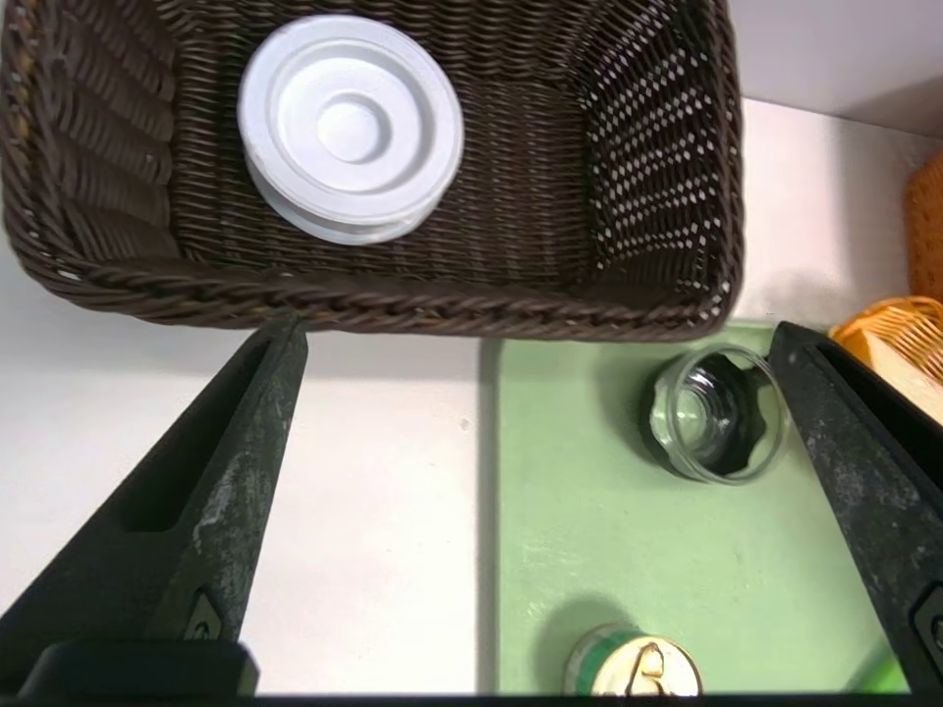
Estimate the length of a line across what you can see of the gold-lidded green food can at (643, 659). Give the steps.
Real span ≈ 6.4 cm
Edge pixels: (569, 659), (692, 659)
Span in pixels = 692 − 569 = 123 px
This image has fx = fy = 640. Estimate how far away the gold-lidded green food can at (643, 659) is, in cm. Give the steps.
Distance = focal length × real span ÷ span in pixels = 640 × 6.4 ÷ 123 = 33.3 cm
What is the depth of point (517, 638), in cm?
33.8
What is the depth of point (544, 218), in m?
0.370
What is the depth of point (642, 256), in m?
0.342
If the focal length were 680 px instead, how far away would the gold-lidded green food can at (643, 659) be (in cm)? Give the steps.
Distance = focal length × real span ÷ span in pixels = 680 × 6.4 ÷ 123 = 35.4 cm
